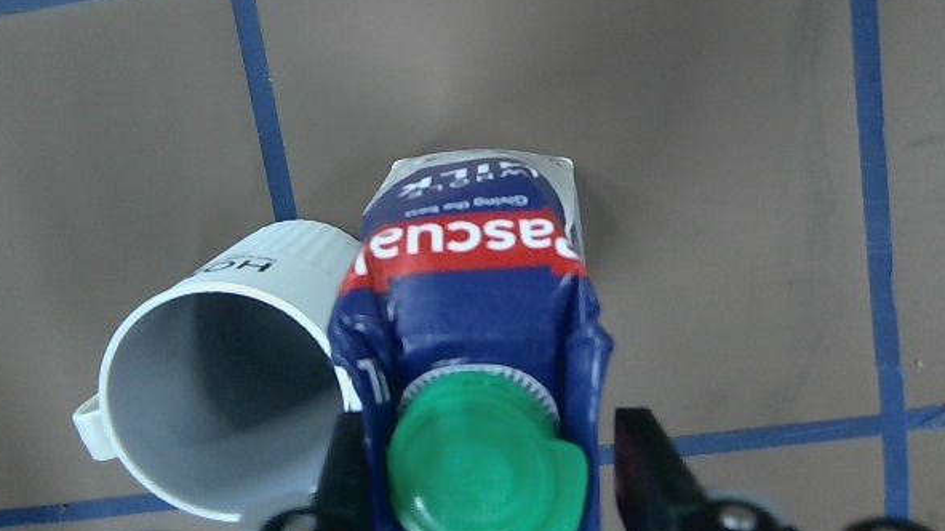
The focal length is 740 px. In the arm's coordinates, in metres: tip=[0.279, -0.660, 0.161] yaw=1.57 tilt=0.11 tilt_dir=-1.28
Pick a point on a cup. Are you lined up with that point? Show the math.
Cup: pixel (221, 397)
Spot straight below the gripper: (496, 455)
Offset right in the image ≈ -0.114 m
Offset up in the image ≈ -0.043 m (measured in the arm's xy plane; from this camera angle, the point appears above the landing spot)
Image right, in the arm's axes = (cos(yaw), sin(yaw)) = (cos(1.57), sin(1.57)) = (0.001, 1.000)
Image up, in the arm's axes = (-sin(yaw), cos(yaw)) = (-1.000, 0.001)
Move = offset right · image right + offset up · image up = -0.114 · (0.001, 1.000) + (-0.043) · (-1.000, 0.001) = (0.043, -0.114) m
Target = tip + move = (0.279, -0.660) + (0.043, -0.114) = (0.322, -0.774) m
Length of the move = √(0.043² + (-0.114)²) = 0.122 m
Lined up (within 0.02 m)? 0.122 ≥ 0.02, so no
